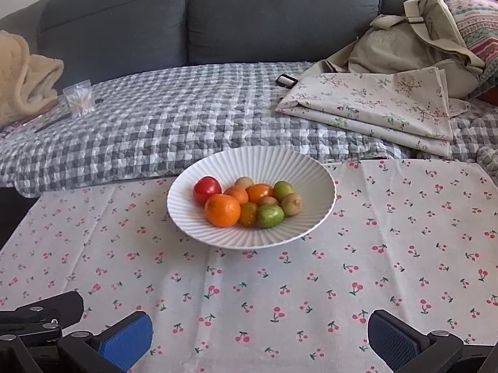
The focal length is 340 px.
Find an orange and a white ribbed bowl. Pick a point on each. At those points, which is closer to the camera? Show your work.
Orange: at (222, 210), depth ≈ 39.1 cm
White ribbed bowl: at (305, 174), depth ≈ 45.9 cm
Compare the depths: 39.1 < 45.9
Closer to the camera: orange
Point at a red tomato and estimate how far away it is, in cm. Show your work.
Pixel: (206, 189)
Edge pixels: (194, 199), (217, 181)
Size in the image = √((217 − 194)² + (199 − 181)²) = 29 px
Real size ≈ 3.8 cm
Depth = focal length × real size / size in the image = 340 × 3.8 / 29 = 44.6 cm
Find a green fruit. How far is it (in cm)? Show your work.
Pixel: (271, 215)
Edge pixels: (257, 216), (284, 216)
Size in the image = 284 − 257 = 27 px
Real size ≈ 3.3 cm
Depth = focal length × real size / size in the image = 340 × 3.3 / 27 = 41.6 cm
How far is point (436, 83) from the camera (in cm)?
52.3
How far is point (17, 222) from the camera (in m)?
0.632
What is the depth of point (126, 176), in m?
0.539
